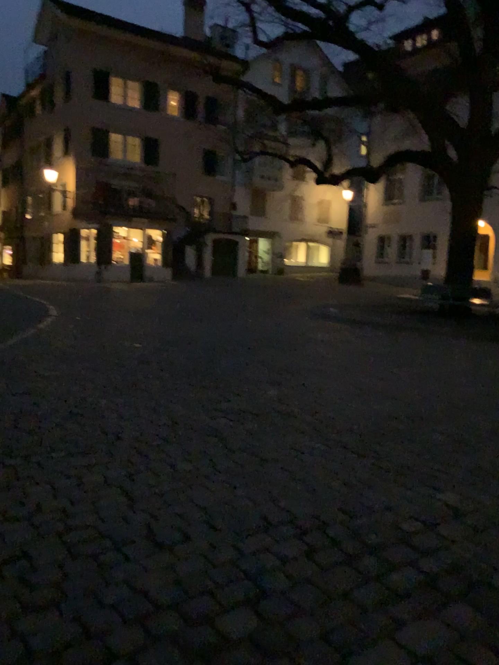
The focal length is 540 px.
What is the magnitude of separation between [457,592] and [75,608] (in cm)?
149

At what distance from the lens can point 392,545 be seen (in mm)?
2521

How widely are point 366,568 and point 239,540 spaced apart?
0.57m

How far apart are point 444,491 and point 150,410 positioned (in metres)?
2.36

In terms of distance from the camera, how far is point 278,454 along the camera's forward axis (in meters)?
3.62

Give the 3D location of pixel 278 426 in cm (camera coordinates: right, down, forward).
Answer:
(23, 78, 423)

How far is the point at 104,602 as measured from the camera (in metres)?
2.01

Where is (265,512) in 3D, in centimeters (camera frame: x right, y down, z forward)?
(9, 96, 279)

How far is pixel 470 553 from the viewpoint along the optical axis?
2.48 metres

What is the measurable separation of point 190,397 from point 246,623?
120 inches

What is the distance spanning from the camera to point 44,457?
3.37 m

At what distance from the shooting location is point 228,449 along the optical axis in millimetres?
3672

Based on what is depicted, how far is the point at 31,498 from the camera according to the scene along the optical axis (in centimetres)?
280

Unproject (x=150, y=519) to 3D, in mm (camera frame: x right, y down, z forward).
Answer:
(-475, 945, 2646)

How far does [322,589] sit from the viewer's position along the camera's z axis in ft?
7.11

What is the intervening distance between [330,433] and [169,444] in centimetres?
122

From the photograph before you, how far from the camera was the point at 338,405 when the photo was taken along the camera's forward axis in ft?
16.1
